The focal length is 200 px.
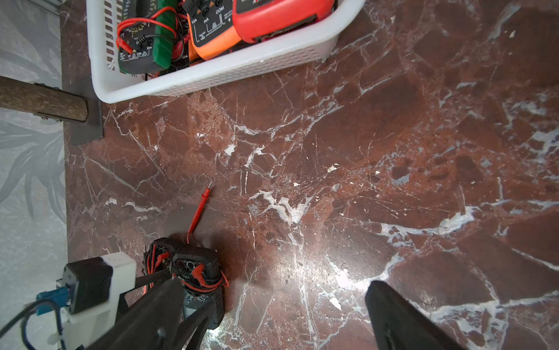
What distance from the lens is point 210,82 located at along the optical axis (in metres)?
0.287

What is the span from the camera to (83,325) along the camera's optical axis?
175mm

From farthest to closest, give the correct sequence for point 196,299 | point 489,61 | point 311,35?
1. point 196,299
2. point 489,61
3. point 311,35

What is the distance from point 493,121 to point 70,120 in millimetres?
728

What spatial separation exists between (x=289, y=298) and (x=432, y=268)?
176mm

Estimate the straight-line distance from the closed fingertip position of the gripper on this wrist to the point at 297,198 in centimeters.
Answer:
17.8

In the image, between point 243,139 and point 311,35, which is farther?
point 243,139

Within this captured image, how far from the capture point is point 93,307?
6.77 inches

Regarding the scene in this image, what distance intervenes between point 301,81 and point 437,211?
211mm

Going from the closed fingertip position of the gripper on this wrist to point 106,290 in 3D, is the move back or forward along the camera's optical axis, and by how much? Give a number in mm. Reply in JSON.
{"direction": "forward", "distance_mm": 82}

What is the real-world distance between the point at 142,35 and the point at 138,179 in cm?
25.7

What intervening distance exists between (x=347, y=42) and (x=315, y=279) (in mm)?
282

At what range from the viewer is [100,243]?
47.1cm

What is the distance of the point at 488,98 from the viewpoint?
188mm

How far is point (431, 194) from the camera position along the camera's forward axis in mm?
208

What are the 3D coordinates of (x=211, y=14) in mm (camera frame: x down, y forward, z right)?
(-164, 214, -67)

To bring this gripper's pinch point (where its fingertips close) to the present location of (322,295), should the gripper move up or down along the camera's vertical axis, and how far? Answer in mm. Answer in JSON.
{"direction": "down", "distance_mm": 95}

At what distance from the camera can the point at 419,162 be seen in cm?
21.2

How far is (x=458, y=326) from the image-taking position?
203mm

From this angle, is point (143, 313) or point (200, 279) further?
point (200, 279)

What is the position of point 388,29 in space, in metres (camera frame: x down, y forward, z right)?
(-0.153, 0.219, 0.130)

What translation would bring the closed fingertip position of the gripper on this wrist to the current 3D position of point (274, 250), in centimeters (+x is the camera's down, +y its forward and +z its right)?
(5.1, 19.0, 0.2)

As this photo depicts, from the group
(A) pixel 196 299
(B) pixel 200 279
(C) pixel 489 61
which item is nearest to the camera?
(C) pixel 489 61

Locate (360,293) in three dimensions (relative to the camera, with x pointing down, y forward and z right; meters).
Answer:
(0.133, 0.240, 0.107)

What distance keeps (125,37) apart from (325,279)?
0.404m

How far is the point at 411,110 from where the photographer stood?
0.213 m

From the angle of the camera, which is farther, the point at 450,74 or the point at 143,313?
the point at 450,74
